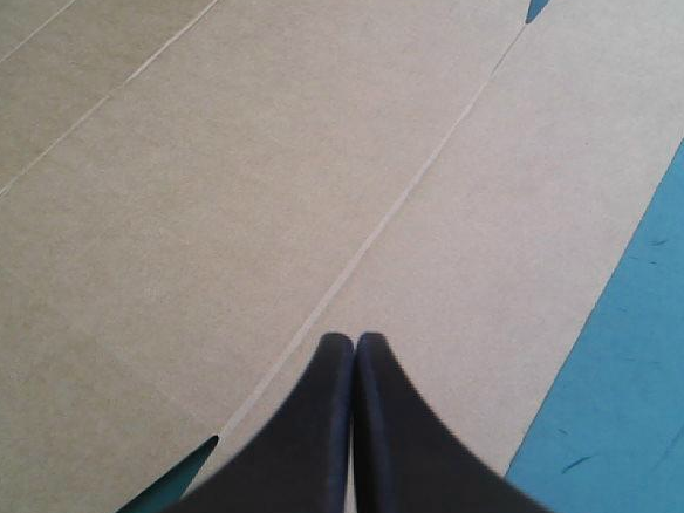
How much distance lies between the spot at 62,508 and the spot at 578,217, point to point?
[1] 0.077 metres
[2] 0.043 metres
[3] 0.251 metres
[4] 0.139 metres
3

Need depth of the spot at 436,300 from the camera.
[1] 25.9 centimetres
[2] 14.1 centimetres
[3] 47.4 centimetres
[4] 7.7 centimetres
1

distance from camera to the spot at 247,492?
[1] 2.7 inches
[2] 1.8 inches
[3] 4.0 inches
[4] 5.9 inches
1

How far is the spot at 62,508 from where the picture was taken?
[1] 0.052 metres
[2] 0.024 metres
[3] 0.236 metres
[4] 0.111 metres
3

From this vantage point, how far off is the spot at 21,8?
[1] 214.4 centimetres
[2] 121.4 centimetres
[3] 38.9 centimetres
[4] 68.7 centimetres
3

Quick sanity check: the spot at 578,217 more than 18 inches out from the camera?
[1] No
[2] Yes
1

